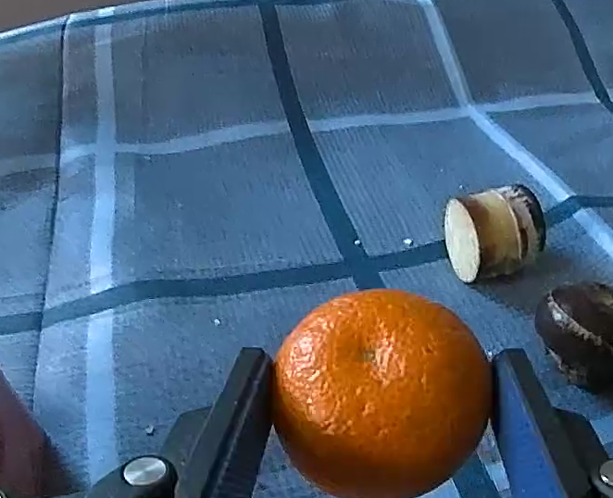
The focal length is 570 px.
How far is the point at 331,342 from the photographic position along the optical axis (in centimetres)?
11.1

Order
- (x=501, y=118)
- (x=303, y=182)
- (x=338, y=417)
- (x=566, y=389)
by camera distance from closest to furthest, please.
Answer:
(x=338, y=417) < (x=566, y=389) < (x=303, y=182) < (x=501, y=118)

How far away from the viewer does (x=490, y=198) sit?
0.21 metres

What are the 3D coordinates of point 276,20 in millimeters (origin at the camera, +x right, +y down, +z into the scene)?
(-21, -139, 330)

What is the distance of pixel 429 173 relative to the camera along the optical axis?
0.899 ft

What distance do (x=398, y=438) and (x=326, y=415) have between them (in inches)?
0.55

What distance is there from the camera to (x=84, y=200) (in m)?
0.26

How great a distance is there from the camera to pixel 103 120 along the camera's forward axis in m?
0.30

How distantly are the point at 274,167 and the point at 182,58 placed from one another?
97 mm

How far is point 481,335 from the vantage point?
19.6 centimetres

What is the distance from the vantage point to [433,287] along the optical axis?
0.22 m

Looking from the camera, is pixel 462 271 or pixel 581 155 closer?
pixel 462 271

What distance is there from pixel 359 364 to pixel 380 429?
0.044 ft

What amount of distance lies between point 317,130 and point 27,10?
140.5 cm

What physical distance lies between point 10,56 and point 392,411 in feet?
1.07

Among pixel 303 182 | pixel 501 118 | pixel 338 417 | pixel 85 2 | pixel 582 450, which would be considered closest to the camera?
pixel 582 450

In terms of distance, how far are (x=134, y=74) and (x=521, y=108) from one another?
0.758 feet

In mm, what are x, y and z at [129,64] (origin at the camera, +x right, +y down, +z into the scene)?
(-106, -106, 311)

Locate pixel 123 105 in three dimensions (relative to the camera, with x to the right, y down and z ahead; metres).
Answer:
(-0.104, -0.078, 0.303)

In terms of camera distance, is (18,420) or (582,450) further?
(18,420)

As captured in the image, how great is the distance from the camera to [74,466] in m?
0.16

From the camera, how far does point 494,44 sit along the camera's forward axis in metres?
0.34

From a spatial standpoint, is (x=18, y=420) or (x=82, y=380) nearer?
(x=18, y=420)
